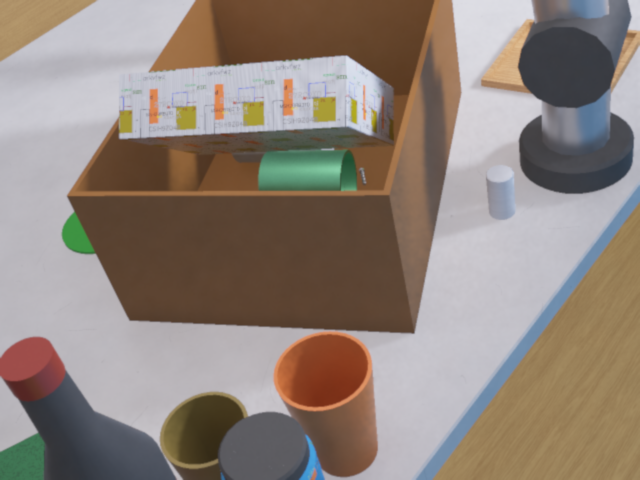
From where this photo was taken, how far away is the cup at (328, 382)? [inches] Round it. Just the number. 28
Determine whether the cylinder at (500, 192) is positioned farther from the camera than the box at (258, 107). yes
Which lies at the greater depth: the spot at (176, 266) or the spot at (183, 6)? spot at (183, 6)
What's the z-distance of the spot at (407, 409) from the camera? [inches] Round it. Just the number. 30
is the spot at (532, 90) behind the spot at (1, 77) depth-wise no
